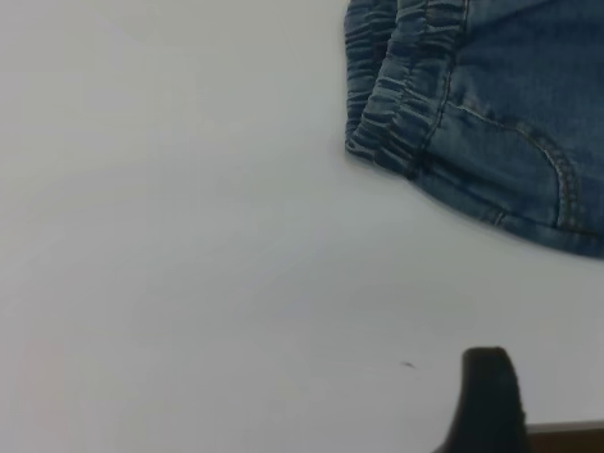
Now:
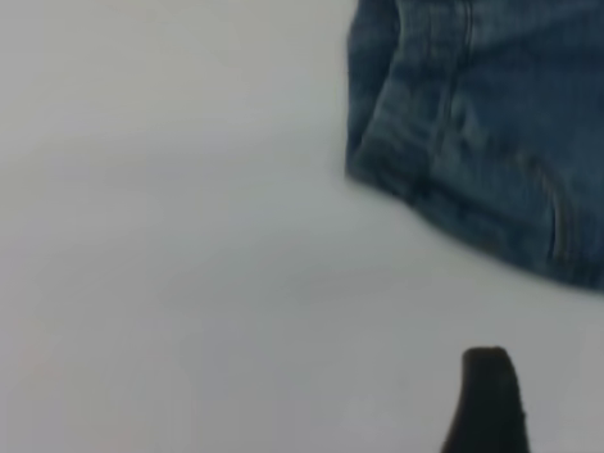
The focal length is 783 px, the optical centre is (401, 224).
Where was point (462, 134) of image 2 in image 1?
[462, 108]
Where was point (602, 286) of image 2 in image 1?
out of view
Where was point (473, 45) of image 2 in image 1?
[471, 21]
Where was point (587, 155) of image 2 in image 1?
[589, 125]
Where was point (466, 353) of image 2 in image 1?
on the gripper
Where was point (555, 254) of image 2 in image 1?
[560, 224]
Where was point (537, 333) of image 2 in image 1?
[544, 301]
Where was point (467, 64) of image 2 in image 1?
[465, 40]
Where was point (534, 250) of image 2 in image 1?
[538, 220]
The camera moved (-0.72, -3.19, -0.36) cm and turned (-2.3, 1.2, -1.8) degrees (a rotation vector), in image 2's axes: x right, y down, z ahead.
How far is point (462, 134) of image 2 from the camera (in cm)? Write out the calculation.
Same point in image 1: (462, 108)
Lens distortion: small
With the camera's turn undone = (462, 108) rotated by (2.3, -1.2, 1.8) degrees = (450, 78)
Shift in y = 78 - 134 = -56 px
Pixels from centre = 78 - 224 = -146 px
Depth = (focal length * move down - pixels from centre * move ahead) / shift = (783 * (-3.19) - (-146) * (-0.36)) / (-56) = (-2497.77 - 52.56) / (-56) = -2550.33 / (-56) = 45.5 cm
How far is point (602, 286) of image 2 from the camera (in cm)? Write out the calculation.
Same point in image 1: out of view, so can't triangulate
Depth by eye ≈ 43.5 cm
